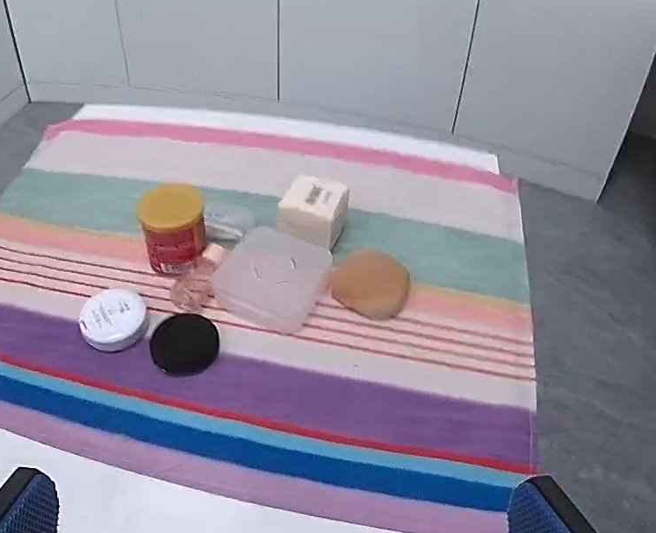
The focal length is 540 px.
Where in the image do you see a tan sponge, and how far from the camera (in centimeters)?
(371, 284), 44.8 centimeters

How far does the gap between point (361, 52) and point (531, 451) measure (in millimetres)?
1113

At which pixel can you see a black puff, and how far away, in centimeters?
[183,343], 39.6 centimeters

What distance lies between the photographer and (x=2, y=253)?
1.512 feet

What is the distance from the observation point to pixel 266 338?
16.38 inches

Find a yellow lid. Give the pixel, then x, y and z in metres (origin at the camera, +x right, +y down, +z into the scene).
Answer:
(174, 218), at (-0.121, -0.040, 0.418)

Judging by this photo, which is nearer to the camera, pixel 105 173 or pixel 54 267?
pixel 54 267

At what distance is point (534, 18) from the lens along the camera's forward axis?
1.076 metres

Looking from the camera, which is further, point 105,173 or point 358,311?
point 105,173

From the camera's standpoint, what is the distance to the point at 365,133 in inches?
24.95

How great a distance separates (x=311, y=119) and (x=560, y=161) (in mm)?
669

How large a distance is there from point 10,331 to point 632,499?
961 mm

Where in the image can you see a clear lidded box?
(274, 277)

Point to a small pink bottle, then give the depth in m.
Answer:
[198, 282], 0.441 m

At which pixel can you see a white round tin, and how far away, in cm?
(112,320), 39.7 cm

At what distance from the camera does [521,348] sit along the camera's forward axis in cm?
42.7

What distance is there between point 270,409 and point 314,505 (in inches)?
3.05

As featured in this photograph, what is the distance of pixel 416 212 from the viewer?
21.13 inches

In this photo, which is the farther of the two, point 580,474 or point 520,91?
point 520,91

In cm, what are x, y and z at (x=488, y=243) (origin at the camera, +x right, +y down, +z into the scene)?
(15.7, -2.4, 51.4)

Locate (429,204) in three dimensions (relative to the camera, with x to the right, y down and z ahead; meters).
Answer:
(0.105, -0.065, 0.548)

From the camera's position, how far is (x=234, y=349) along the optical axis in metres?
0.406

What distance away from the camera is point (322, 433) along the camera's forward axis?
1.189 ft
